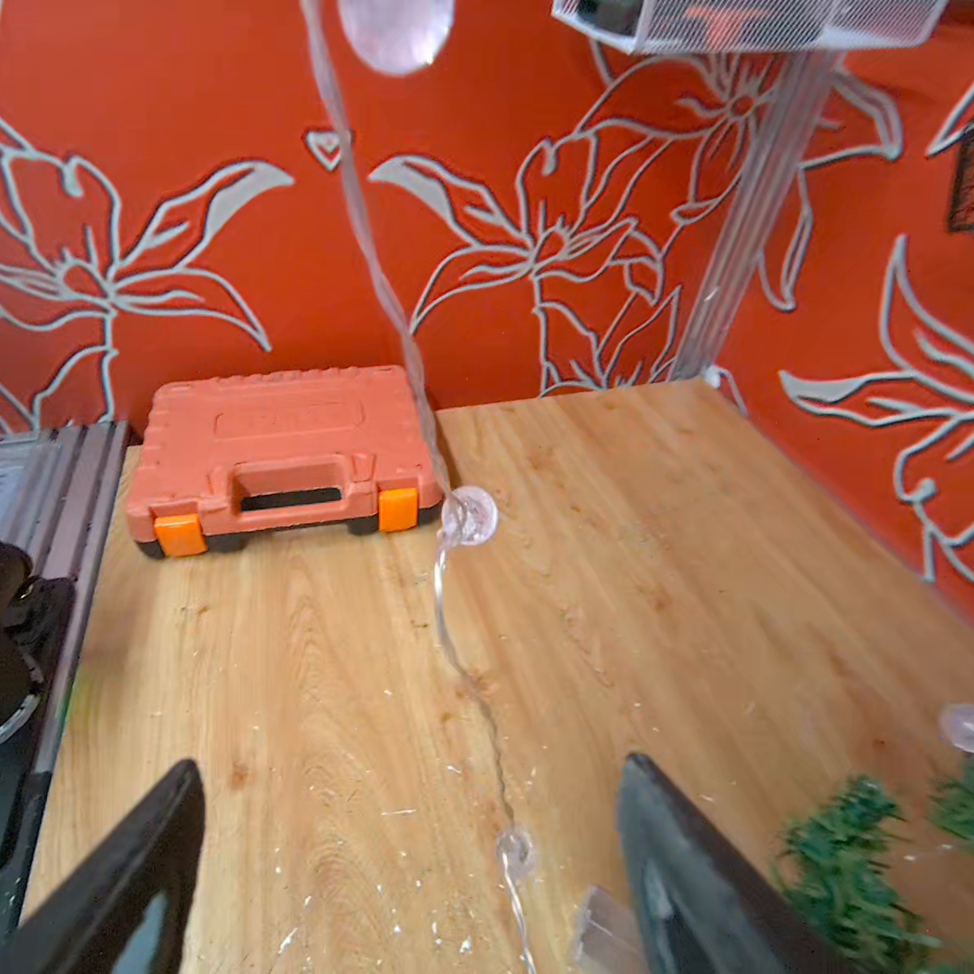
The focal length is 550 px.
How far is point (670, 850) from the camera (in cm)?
7.8
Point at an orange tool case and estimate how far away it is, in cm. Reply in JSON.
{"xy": [276, 451], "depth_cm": 49.8}
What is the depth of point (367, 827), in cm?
33.5
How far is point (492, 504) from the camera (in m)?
0.540
